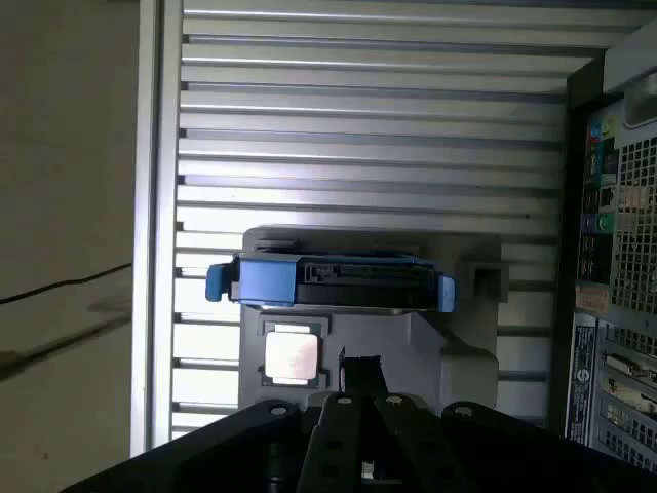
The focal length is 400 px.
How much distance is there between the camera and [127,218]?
1.154 metres

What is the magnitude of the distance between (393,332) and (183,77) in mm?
283

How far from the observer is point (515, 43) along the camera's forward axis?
1.100 feet

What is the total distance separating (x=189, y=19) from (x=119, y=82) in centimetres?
98.0

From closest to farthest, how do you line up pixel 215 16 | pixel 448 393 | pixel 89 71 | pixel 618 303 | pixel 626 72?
pixel 448 393
pixel 626 72
pixel 618 303
pixel 215 16
pixel 89 71

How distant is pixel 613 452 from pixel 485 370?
7.69 inches

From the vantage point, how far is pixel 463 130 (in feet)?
1.111

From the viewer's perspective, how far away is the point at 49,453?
1188 mm

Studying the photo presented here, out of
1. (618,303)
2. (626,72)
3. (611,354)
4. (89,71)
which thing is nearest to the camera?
(626,72)

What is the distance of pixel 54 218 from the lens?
3.811 ft

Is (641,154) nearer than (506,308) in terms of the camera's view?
Yes

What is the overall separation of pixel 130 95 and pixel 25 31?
364 mm

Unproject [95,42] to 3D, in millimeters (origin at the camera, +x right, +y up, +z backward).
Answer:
(-678, 596, -1149)

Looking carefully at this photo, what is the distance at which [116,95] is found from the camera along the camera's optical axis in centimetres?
114.6

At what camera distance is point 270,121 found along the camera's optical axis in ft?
1.123

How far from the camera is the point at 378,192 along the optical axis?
0.342m

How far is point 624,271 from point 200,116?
0.347 metres

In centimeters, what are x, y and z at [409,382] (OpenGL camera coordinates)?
(6.6, -11.3, -33.9)

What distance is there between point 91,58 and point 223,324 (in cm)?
117.4

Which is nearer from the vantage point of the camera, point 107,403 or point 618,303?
point 618,303

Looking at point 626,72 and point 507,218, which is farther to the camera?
point 507,218

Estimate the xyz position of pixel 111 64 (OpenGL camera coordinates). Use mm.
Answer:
(-632, 532, -1146)

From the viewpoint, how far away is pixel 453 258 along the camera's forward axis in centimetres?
33.8
